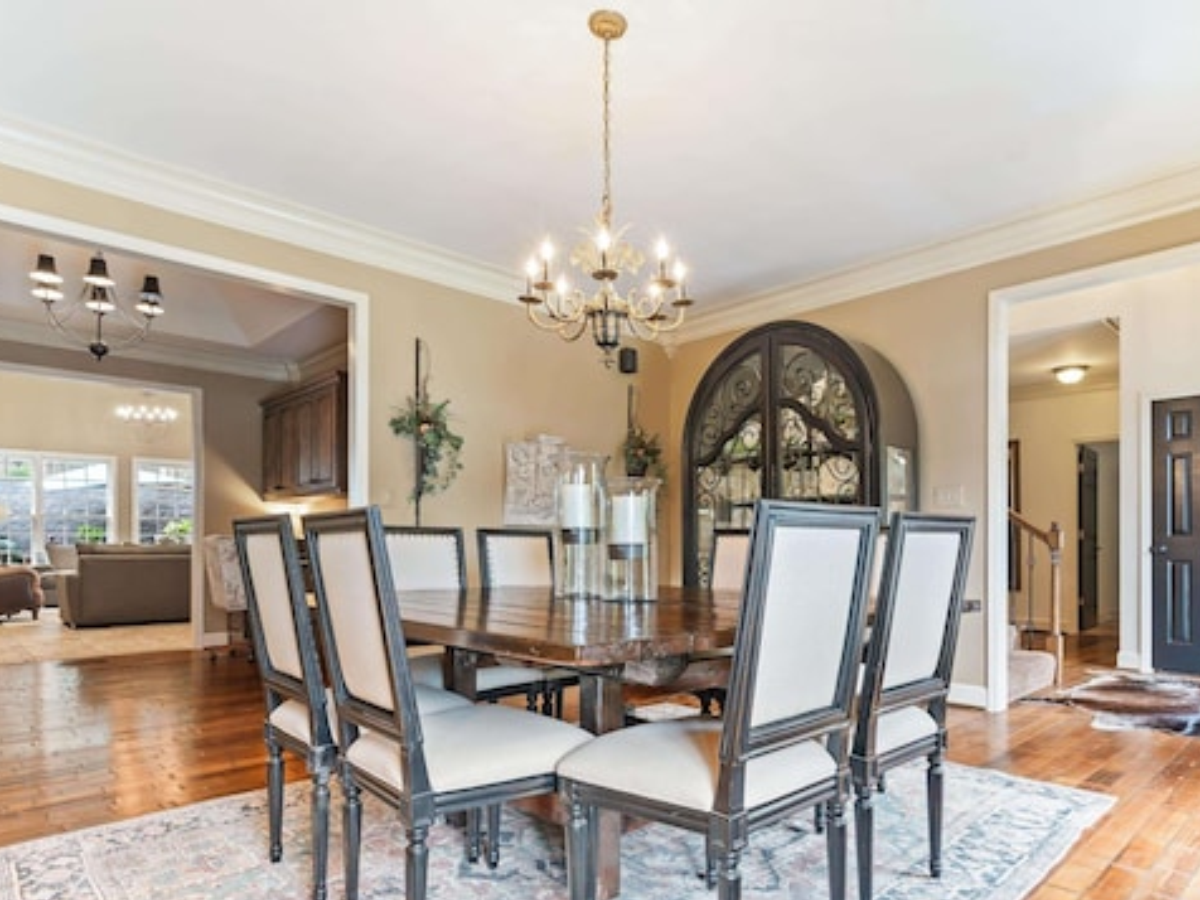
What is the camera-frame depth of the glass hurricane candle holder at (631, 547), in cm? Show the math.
Edges: (632, 477), (630, 603)
Actual size across the line of sight ≈ 39.8 cm
Size in pixels = √((632 - 630)² + (603 - 477)²) = 126 px
Focal length ≈ 740 px
Distance = focal length × actual size / size in pixels = 740 × 39.8 / 126 = 233.7 cm
